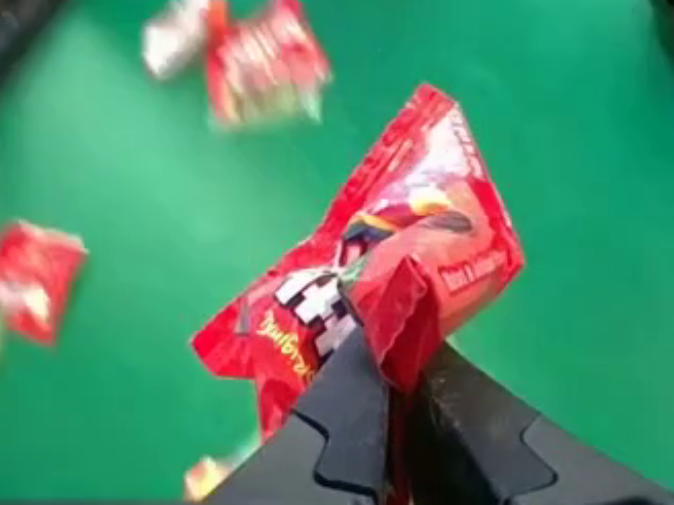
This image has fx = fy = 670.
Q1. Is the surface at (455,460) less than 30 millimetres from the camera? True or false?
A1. false

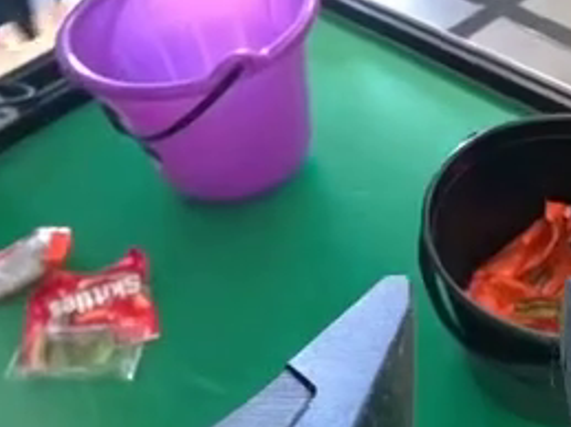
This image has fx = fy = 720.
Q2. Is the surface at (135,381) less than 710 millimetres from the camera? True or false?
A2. true

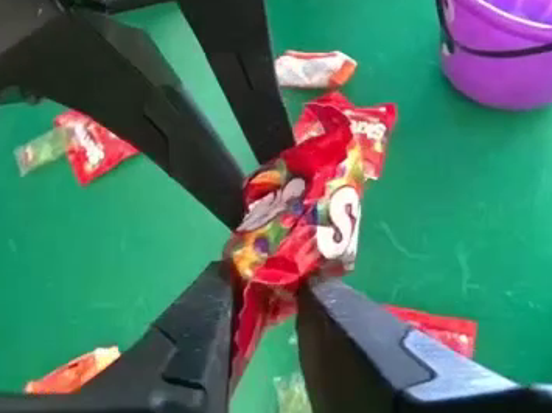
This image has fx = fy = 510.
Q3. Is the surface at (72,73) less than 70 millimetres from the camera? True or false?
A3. false

